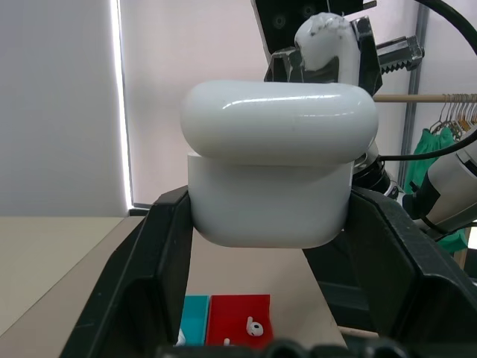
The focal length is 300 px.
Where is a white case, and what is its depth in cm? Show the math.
Pixel: (272, 168)
Opposite edges: (188, 162), (353, 167)
Apparent size = sqrt((353 - 188)^2 + (167 - 162)^2) = 165 px
Actual size ≈ 4.9 cm
Depth = focal length * actual size / apparent size = 300 * 4.9 / 165 = 8.9 cm
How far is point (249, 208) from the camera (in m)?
0.089
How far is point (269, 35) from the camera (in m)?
0.168
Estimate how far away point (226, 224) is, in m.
0.091
